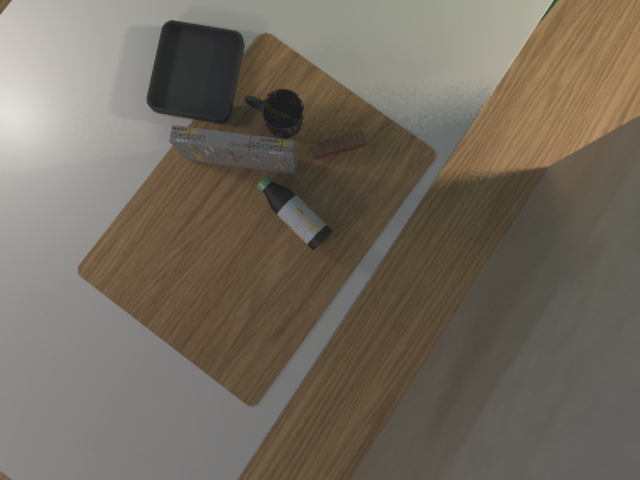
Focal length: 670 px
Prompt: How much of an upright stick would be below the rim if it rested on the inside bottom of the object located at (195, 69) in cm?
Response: Around 2.1 cm.

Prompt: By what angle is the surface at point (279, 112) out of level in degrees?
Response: Around 1 deg.

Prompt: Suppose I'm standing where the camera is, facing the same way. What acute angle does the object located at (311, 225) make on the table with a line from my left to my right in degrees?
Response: Around 45 deg.

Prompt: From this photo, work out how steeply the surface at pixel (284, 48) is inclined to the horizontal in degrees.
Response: Around 4 deg.

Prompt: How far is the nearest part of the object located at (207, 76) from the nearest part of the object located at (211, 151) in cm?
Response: Around 4.9 cm.

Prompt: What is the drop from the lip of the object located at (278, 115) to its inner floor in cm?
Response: Around 6.8 cm.

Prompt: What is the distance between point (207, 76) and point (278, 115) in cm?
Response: Around 15.5 cm.

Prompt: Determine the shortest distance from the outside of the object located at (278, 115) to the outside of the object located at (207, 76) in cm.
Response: Around 2.7 cm.

